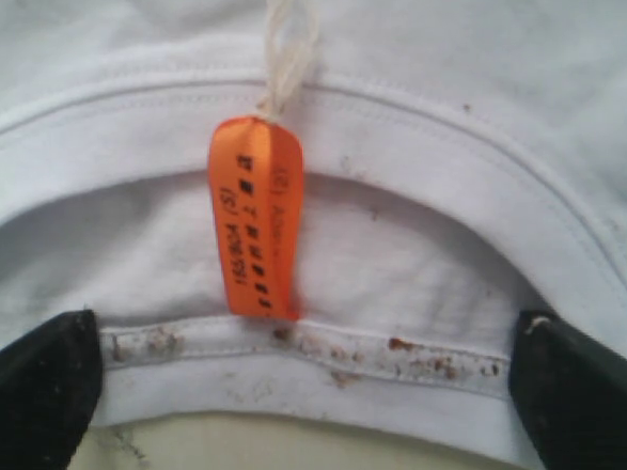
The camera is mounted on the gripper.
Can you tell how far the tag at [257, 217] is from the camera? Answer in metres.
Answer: Estimated at 0.093 metres.
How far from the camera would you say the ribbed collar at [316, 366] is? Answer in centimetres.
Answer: Somewhere near 12.4 centimetres.
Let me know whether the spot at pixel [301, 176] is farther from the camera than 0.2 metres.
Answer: No
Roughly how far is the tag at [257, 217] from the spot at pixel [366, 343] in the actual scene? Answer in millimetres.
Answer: Roughly 45 millimetres in a straight line.
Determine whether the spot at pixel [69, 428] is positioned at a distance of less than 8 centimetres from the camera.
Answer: No
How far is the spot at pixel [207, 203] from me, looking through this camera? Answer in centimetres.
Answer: Approximately 11.1 centimetres.
